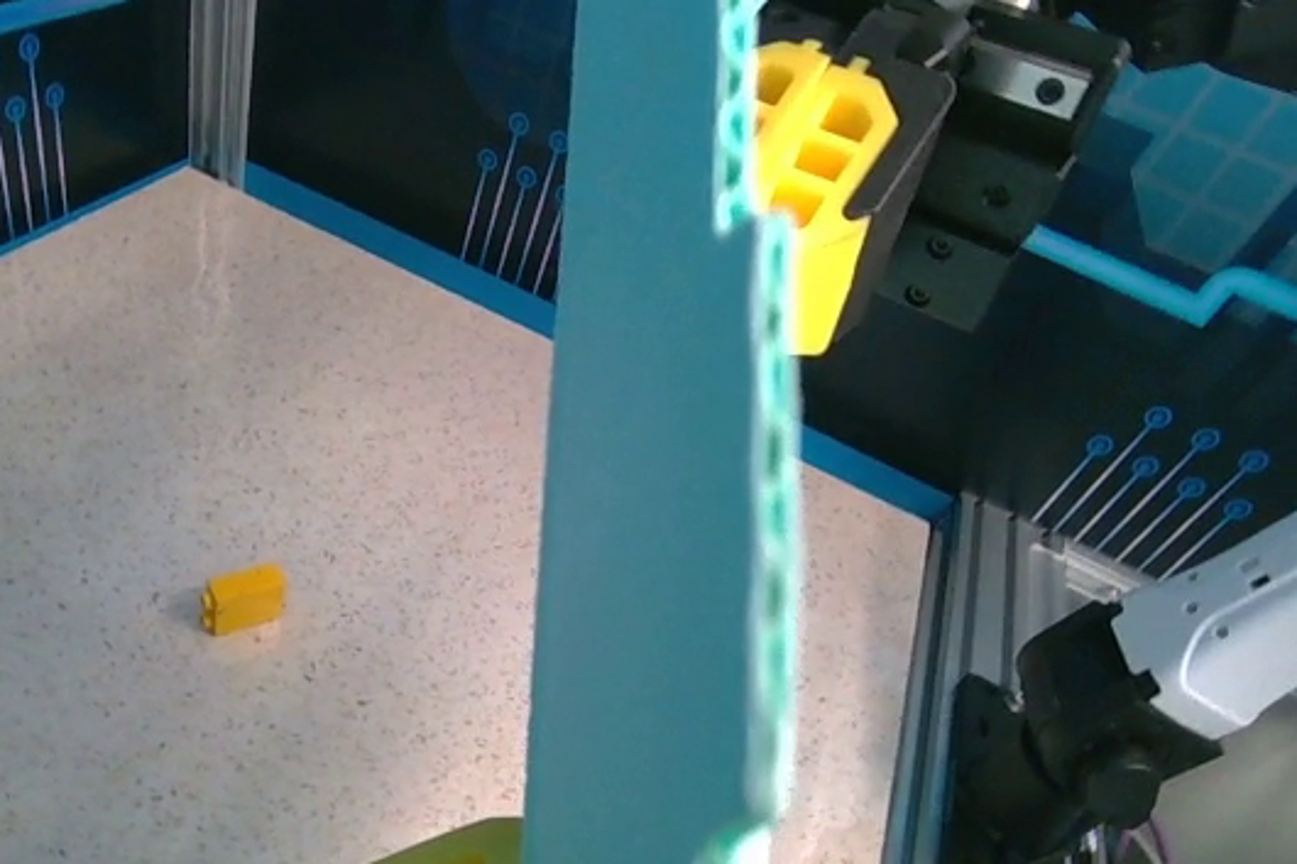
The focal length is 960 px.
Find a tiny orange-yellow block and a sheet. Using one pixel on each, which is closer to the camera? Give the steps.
Tiny orange-yellow block: at (243, 600), depth ≈ 50.4 cm
Sheet: at (659, 495), depth ≈ 5.5 cm
Depths: 5.5 < 50.4
Closer: sheet
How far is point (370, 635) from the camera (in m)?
0.541
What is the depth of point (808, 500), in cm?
73.2
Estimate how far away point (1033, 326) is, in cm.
69.4
